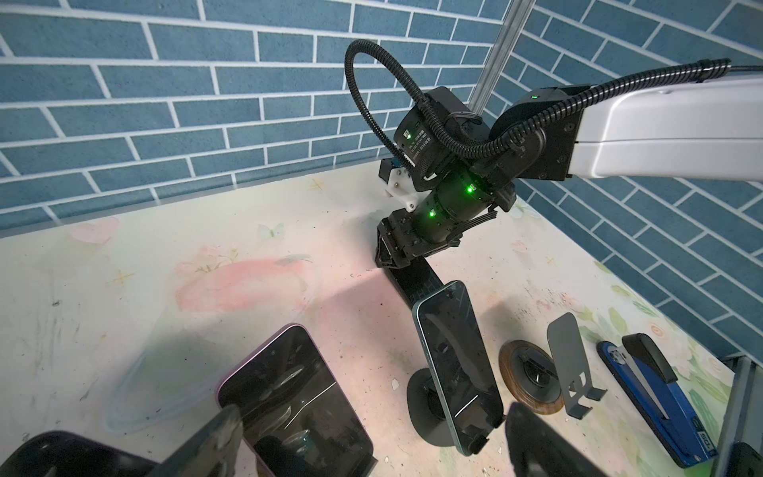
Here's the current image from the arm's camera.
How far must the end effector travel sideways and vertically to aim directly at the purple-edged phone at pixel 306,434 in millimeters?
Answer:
49 to the left; 118 down
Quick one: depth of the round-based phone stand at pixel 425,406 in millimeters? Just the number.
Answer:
327
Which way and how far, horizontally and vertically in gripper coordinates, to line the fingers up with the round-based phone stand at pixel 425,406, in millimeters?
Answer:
69 to the right; 207 down
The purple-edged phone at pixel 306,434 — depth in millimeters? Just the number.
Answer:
208
